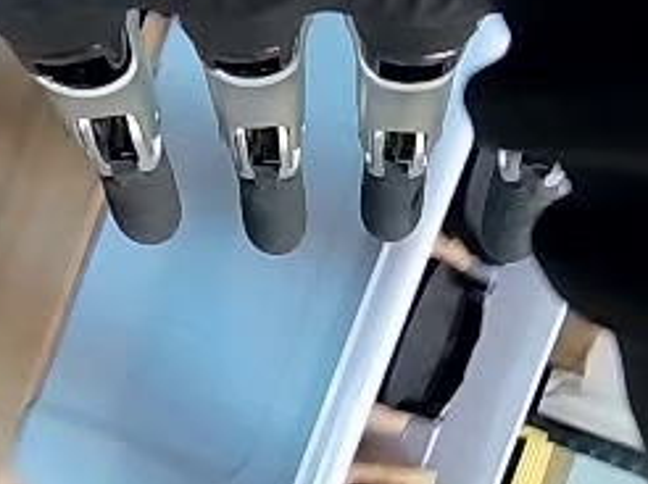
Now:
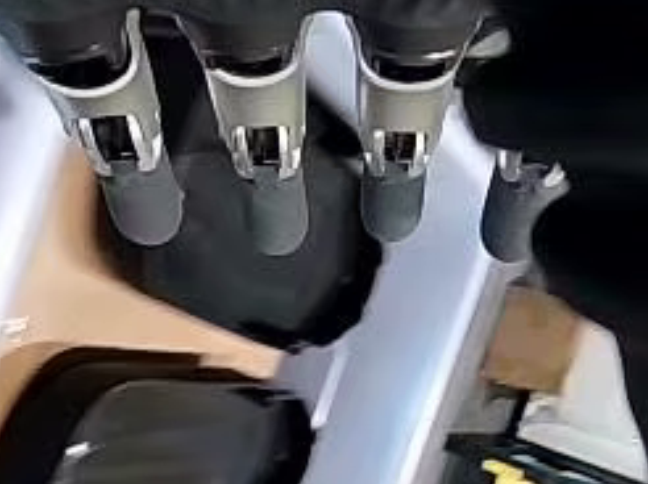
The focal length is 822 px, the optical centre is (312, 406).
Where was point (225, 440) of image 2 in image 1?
[432, 327]
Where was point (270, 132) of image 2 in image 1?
on the gripper
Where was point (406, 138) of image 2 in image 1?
on the gripper
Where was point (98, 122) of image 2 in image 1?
on the gripper
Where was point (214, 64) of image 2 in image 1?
on the gripper
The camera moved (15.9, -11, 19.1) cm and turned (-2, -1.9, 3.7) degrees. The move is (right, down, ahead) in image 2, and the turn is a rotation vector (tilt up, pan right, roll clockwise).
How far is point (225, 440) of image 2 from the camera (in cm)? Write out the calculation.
Same point in image 1: (432, 327)
Lens distortion: small
With the camera's turn undone = (432, 327) rotated by (2, 1.9, -3.7) degrees = (454, 289)
Shift in x = 454 - 225 = 229 px
Pixels from centre = 454 - 312 = 142 px
Depth = (focal length × move right - pixels from centre × move ahead) / shift = (822 × 15.9 - 142 × 19.1) / 229 = (13069.8 - 2712.2) / 229 = 10357.6 / 229 = 45.2 cm
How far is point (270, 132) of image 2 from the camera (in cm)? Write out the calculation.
Same point in image 1: it moves with the camera, so can't triangulate
Estimated depth ≈ 14.8 cm
